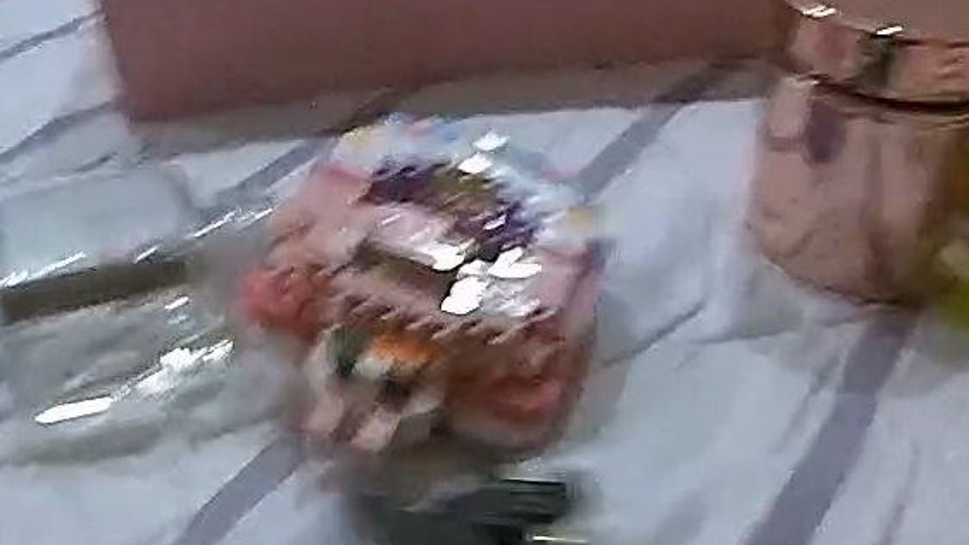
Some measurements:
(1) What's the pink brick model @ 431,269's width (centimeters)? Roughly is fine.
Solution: About 5 cm.
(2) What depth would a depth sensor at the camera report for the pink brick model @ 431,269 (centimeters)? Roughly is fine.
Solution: About 15 cm.
